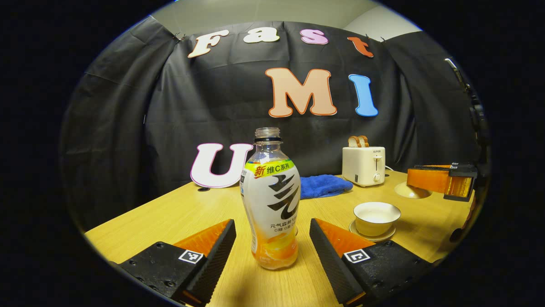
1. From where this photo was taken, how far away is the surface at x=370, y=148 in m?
0.441 metres
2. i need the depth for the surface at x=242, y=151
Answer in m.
0.703 metres
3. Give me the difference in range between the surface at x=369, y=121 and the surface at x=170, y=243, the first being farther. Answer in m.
0.521 metres
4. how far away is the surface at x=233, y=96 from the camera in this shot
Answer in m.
0.689 metres
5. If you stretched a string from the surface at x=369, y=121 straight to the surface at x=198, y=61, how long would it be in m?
1.117 metres
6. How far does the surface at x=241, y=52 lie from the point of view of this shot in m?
0.658 metres
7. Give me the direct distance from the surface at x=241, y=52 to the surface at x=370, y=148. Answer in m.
0.879 metres
